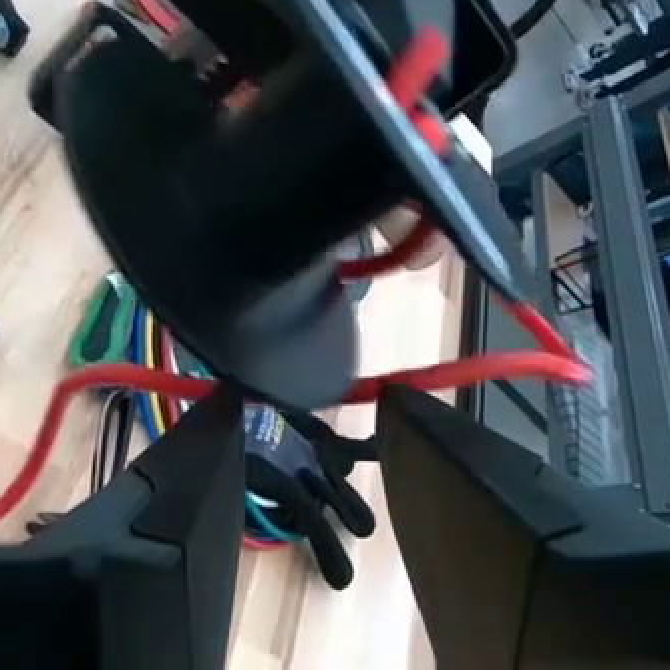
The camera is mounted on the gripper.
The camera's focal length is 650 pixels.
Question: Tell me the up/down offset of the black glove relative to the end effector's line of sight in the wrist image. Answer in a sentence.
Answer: Go 17.4 centimetres down.

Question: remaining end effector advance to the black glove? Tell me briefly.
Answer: Around 24.6 centimetres forward.

